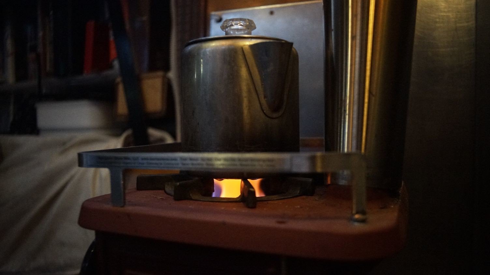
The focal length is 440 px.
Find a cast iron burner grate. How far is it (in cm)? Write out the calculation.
Pixel: (207, 188)
Endpoints: (136, 185), (314, 190)
Size in the image = sqrt((314 - 136)^2 + (190 - 185)^2) = 178 px
Real size ≈ 22.6 cm
Distance = focal length * real size / size in the image = 440 * 22.6 / 178 = 55.9 cm
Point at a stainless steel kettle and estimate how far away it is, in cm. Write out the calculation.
Pixel: (240, 93)
Endpoints: (229, 19), (248, 150)
Size in the image = sqrt((248 - 229)^2 + (150 - 19)^2) = 132 px
Real size ≈ 16.0 cm
Distance = focal length * real size / size in the image = 440 * 16.0 / 132 = 53.3 cm
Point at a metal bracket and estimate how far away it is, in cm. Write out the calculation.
Pixel: (229, 165)
Endpoints: (78, 159), (364, 173)
Size in the image = sqrt((364 - 78)^2 + (173 - 159)^2) = 286 px
Real size ≈ 28.9 cm
Distance = focal length * real size / size in the image = 440 * 28.9 / 286 = 44.5 cm
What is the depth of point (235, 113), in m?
0.53
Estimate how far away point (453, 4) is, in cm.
77.0
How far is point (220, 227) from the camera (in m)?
0.45
